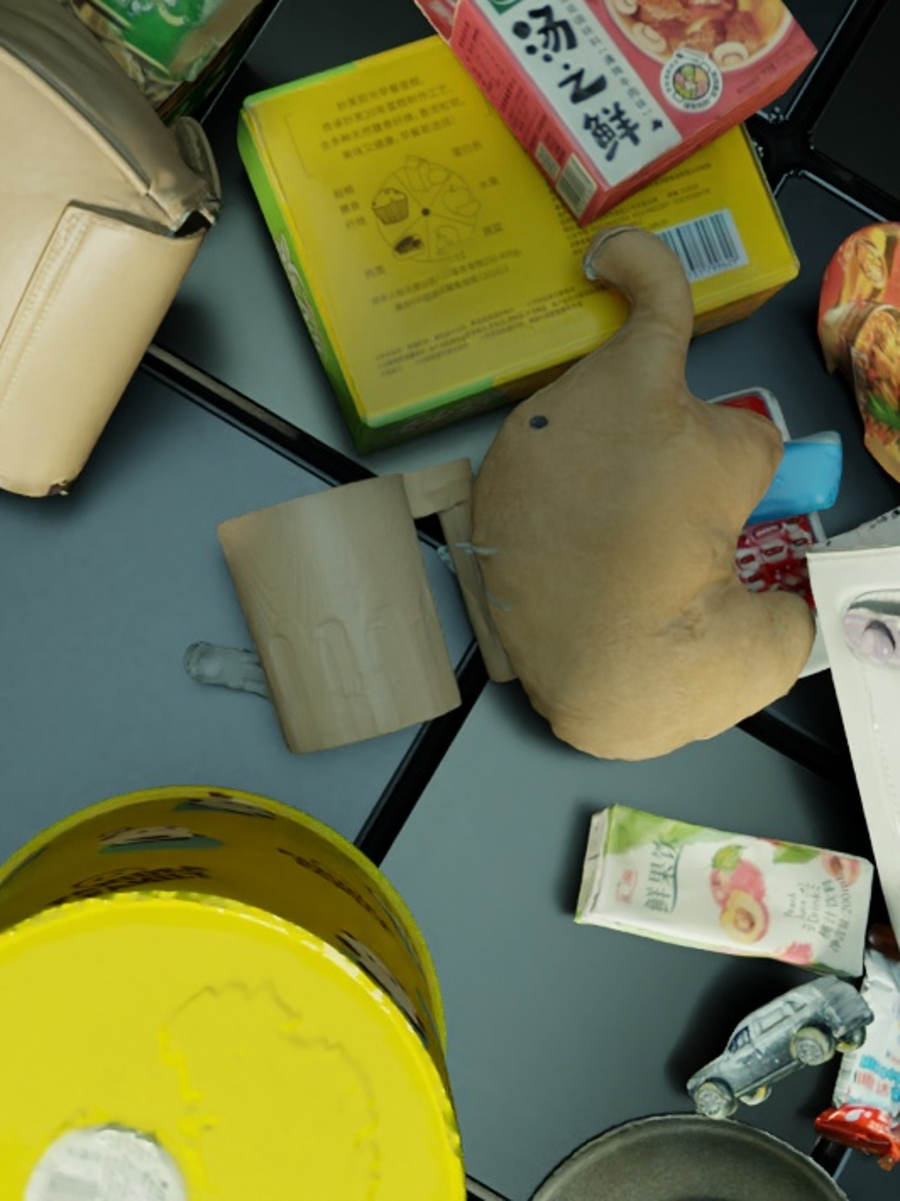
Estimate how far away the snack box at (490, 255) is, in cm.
70.1
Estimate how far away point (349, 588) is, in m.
0.64
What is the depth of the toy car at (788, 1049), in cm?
67.4
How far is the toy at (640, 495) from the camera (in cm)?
65.5
